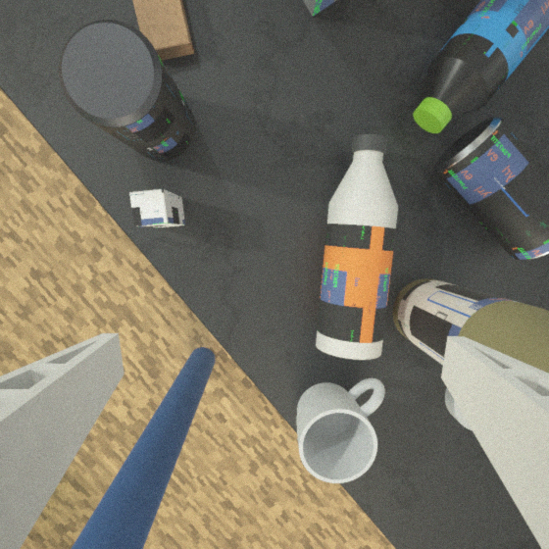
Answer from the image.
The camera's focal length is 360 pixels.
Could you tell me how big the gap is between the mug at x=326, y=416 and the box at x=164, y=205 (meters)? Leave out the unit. 0.209
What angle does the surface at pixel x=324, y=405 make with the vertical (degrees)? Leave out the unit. 1
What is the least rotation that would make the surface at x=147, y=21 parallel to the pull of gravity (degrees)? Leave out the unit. 90
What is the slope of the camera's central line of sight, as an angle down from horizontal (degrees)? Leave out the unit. 83
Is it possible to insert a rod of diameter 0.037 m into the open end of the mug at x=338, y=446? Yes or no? Yes
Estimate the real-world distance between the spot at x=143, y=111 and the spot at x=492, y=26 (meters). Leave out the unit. 0.284
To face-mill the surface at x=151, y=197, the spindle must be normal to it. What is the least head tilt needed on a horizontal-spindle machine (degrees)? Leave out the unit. 90
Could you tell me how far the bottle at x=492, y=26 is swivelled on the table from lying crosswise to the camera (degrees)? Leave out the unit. 51
